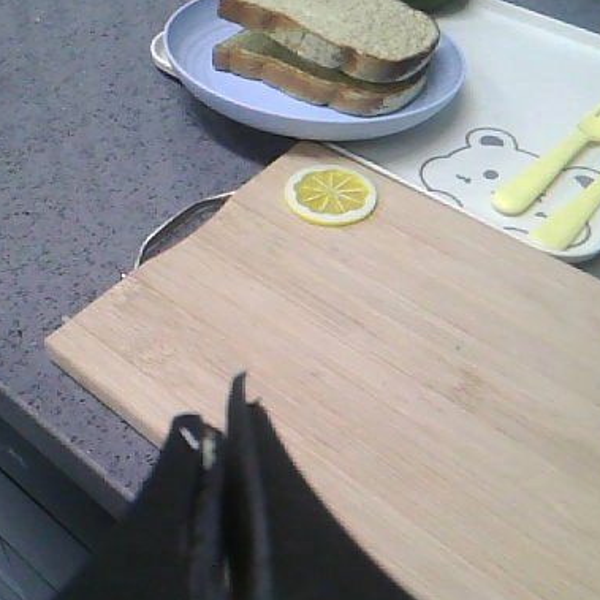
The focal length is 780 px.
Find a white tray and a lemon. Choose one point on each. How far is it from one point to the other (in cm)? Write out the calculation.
White tray: at (540, 70), depth ≈ 62.2 cm
Lemon: at (330, 195), depth ≈ 49.3 cm
Gap in the image plane ≈ 21.6 cm
Depth gap = 62.2 − 49.3 = 12.9 cm
Total distance = √(gap in the image plane² + depth gap²) = √(21.6² + 12.9²) = 25.2 cm
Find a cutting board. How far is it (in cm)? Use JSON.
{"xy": [499, 417], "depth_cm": 38.1}
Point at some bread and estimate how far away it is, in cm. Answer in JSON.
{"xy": [341, 22], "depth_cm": 54.9}
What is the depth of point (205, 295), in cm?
43.9
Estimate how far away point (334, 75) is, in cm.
55.0
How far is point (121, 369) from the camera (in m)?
0.404
